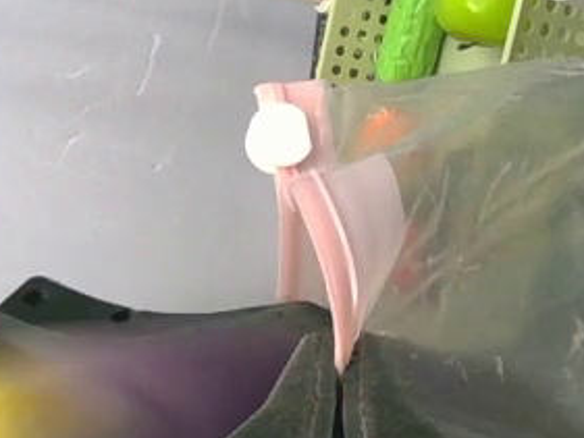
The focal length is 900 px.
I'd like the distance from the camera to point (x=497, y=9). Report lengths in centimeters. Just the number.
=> 54.8
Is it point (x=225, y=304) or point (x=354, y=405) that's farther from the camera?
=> point (x=225, y=304)
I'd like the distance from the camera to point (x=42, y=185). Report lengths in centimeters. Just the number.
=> 80.7
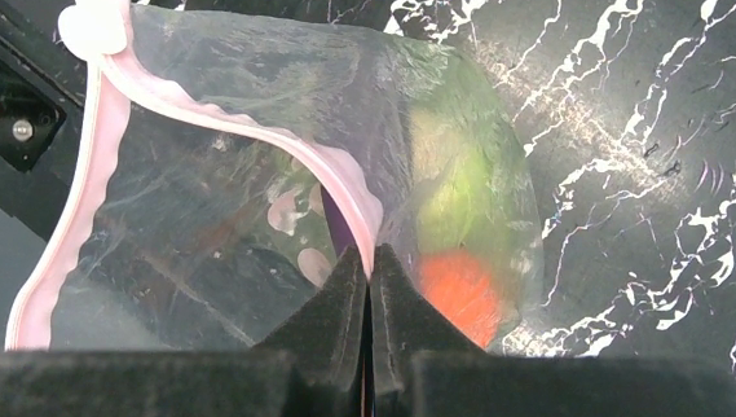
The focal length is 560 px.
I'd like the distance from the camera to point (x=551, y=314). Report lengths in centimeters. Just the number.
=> 44.3
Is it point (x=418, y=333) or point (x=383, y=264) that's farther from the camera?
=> point (x=383, y=264)
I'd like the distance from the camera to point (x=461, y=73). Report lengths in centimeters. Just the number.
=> 42.9
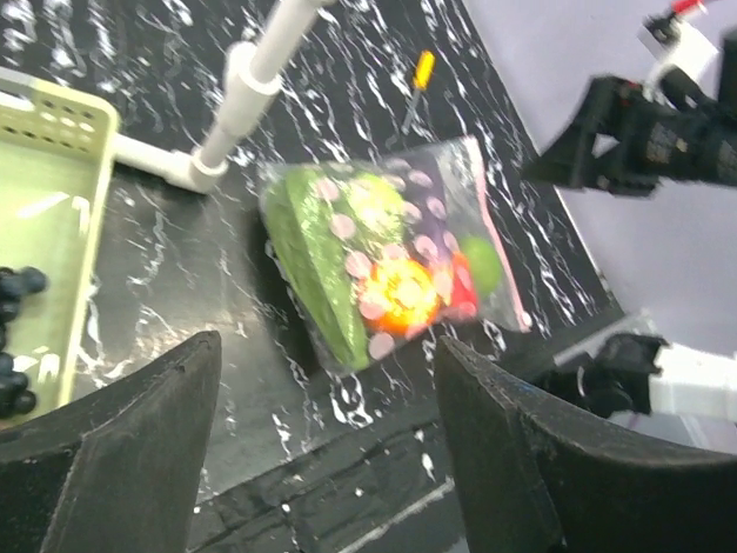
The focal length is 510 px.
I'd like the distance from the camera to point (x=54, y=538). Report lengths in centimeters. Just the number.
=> 6.0
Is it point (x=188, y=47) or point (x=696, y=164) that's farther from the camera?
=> point (x=188, y=47)
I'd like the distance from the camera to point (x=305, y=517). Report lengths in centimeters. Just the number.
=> 45.9
